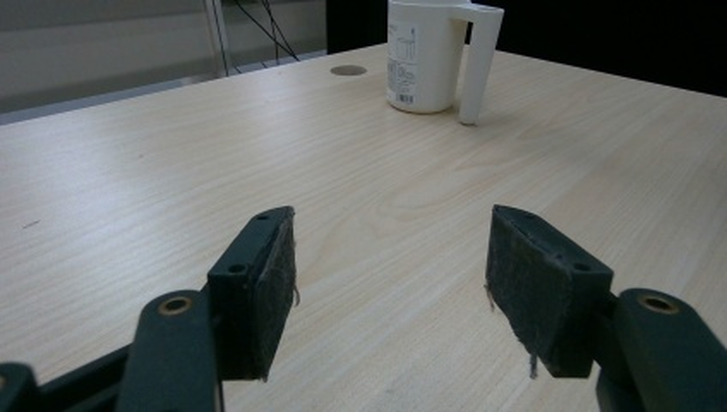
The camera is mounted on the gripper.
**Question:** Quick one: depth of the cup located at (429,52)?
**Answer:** Looks like 33.2 cm.

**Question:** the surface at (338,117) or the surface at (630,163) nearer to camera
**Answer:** The surface at (630,163).

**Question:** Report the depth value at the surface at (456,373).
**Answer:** Around 15.2 cm.

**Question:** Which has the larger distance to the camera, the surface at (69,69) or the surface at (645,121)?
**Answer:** I think the surface at (69,69).

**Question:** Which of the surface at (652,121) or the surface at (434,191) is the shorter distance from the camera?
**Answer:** The surface at (434,191).

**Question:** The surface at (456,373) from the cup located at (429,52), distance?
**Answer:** About 27.5 cm.

